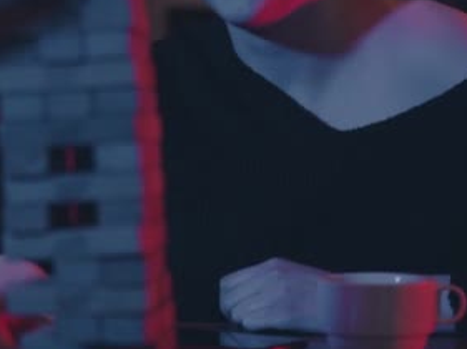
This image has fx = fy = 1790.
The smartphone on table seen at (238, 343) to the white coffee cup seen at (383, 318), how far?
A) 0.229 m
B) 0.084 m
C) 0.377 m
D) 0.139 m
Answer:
D
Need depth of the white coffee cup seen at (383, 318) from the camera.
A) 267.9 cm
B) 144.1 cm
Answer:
B
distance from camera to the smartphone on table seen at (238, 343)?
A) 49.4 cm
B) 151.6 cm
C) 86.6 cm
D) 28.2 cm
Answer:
B
